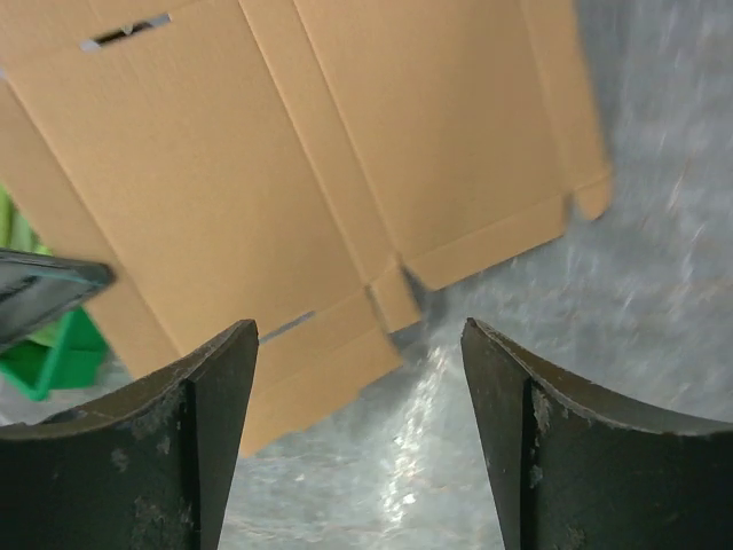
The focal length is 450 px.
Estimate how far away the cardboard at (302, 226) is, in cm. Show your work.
Actual size ~ 33.3 cm
Opposite edges: (34, 226), (564, 226)
Apparent size = 564 - 34 = 530 px
Depth = focal length * actual size / apparent size = 450 * 33.3 / 530 = 28.3 cm
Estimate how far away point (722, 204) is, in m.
0.279
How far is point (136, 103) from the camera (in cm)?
24.3
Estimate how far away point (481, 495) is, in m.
0.309
